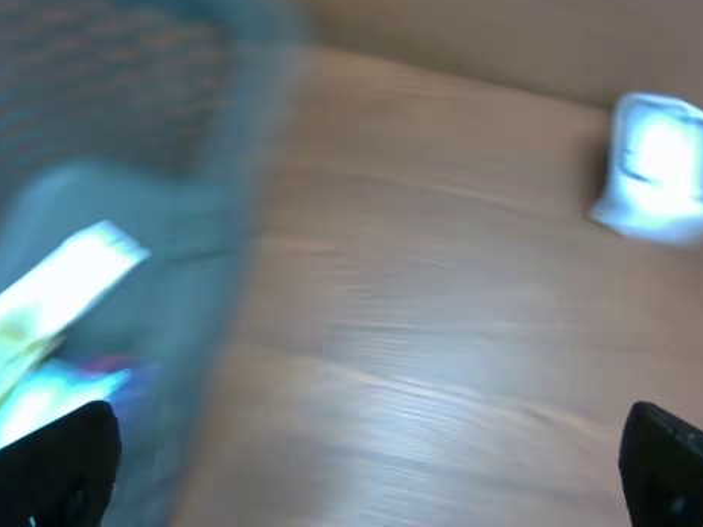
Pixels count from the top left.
What forward advance puts the fingertips level with the blurred yellow-green packet located at [3, 344]? Answer in millimetres. Use a full sentence. Along where the gripper points, the separation between its tips and the blurred yellow-green packet located at [3, 344] is 252 millimetres.
Is the target, the blurred yellow-green packet located at [3, 344], left or right of where the fingers are? Use a full sentence. Relative to the end effector, the blurred yellow-green packet located at [3, 344] falls on the left.
